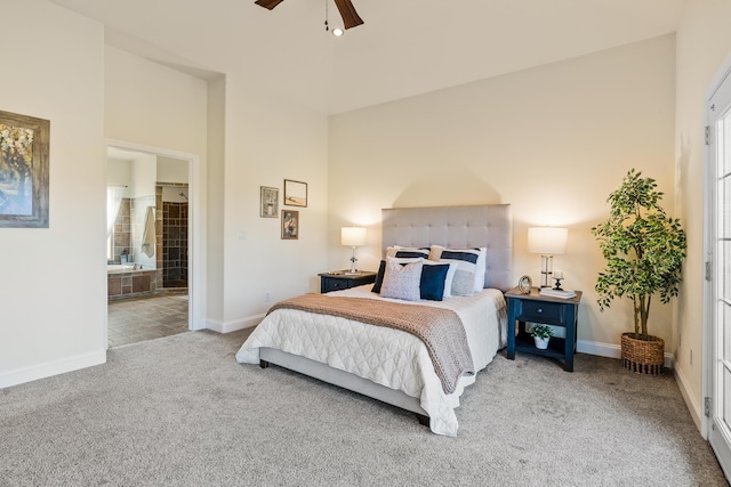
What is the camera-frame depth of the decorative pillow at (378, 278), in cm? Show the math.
Edges: (384, 260), (375, 293)
Real size across the view ~ 37.8 cm
Apparent size = sqrt((384 - 375)**2 + (293 - 260)**2) = 34 px
Focal length ~ 370 px
Distance from the camera = focal length * real size / apparent size = 370 * 37.8 / 34 = 411.4 cm
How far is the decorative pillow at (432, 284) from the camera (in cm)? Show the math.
Edges: (434, 263), (434, 301)
Real size across the view ~ 35.4 cm
Apparent size = 301 - 263 = 38 px
Distance from the camera = focal length * real size / apparent size = 370 * 35.4 / 38 = 344.7 cm
